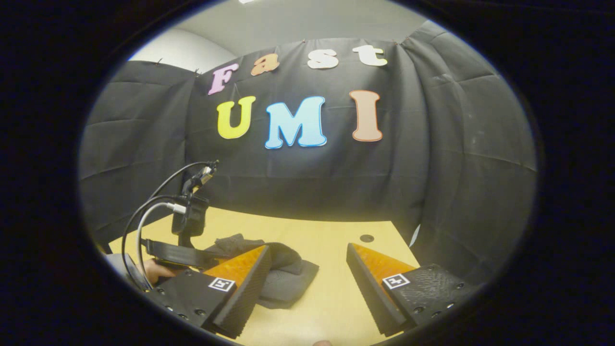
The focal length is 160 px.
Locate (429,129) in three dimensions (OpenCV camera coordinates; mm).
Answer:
(717, -321, 662)

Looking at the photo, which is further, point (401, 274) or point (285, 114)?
point (285, 114)

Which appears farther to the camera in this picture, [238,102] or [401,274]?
[238,102]

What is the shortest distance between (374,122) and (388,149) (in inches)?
7.21

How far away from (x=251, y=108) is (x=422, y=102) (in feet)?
3.693

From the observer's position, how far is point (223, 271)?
0.079 metres

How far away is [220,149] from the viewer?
993mm

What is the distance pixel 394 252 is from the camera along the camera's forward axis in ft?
1.355

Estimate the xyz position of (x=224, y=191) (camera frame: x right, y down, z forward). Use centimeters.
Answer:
(-61.7, 11.9, 100.9)

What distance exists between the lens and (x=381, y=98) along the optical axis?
2.334 ft

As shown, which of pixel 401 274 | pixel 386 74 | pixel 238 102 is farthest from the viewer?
pixel 238 102

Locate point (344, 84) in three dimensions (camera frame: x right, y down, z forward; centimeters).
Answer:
(21.6, -62.5, 74.2)

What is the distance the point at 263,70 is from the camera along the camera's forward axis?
87.2cm

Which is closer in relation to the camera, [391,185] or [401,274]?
[401,274]

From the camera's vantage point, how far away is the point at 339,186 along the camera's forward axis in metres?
0.824

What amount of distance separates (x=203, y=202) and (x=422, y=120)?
1044 millimetres

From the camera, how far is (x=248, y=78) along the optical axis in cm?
90.7

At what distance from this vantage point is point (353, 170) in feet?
2.643

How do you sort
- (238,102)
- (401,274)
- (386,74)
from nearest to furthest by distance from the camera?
(401,274)
(386,74)
(238,102)

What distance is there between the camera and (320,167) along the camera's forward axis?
2.703 ft

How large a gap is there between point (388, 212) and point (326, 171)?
45.5cm

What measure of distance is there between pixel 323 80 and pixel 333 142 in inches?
18.16

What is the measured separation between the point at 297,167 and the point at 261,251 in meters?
0.739
